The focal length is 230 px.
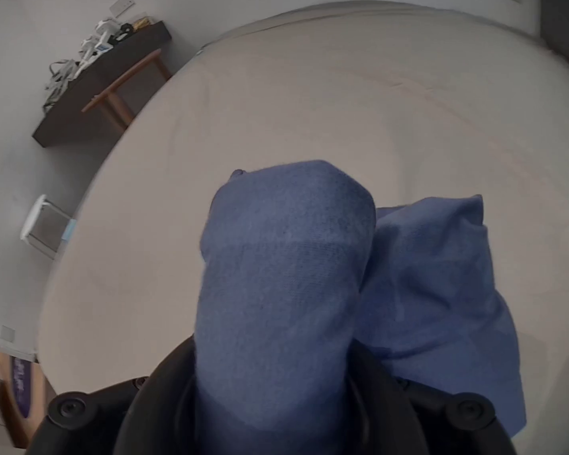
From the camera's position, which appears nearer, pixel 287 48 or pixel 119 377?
pixel 119 377

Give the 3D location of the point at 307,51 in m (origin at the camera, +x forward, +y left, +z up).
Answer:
(0.400, -0.056, 0.386)

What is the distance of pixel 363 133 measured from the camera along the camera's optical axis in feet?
0.740

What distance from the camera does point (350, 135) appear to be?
0.749ft

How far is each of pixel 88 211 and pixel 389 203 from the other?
18.98 inches

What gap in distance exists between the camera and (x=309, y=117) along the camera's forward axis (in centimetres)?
26.2

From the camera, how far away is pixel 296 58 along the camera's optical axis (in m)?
0.391

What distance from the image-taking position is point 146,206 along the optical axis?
0.861 ft

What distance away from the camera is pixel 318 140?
0.236 metres

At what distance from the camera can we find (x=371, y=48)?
0.349 meters

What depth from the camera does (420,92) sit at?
243 mm

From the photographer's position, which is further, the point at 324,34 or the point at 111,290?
the point at 324,34

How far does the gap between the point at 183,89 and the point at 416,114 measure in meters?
0.547

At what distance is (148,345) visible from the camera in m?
0.165

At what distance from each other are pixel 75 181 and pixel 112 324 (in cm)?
165.8

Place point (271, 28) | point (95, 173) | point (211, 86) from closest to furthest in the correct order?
point (211, 86) → point (271, 28) → point (95, 173)

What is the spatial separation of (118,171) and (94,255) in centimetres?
19.1

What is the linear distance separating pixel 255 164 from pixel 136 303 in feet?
0.647

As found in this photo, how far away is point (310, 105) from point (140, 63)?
0.782m

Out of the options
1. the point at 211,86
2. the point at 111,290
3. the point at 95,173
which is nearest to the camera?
the point at 111,290

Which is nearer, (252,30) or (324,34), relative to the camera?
(324,34)

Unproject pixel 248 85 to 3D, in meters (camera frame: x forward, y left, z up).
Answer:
(0.367, 0.065, 0.267)

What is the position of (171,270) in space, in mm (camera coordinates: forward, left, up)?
(200, 109, -43)
